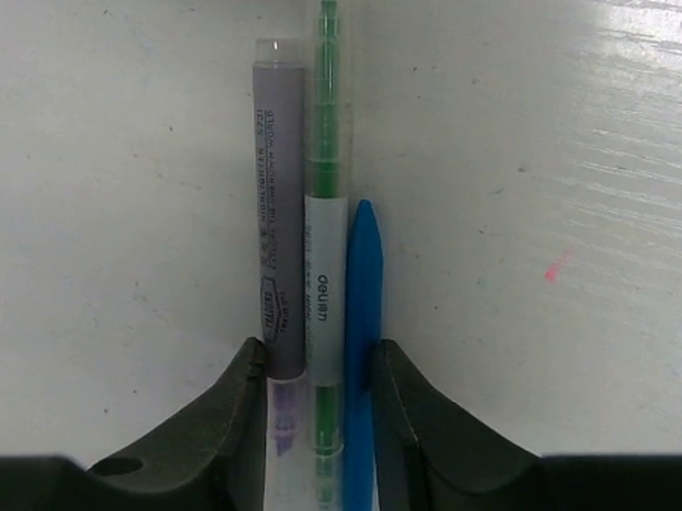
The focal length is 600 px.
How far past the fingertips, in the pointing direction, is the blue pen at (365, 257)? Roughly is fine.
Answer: 1 centimeter
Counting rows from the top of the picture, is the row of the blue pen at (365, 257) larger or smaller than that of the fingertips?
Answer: smaller
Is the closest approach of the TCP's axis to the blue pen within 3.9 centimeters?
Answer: yes
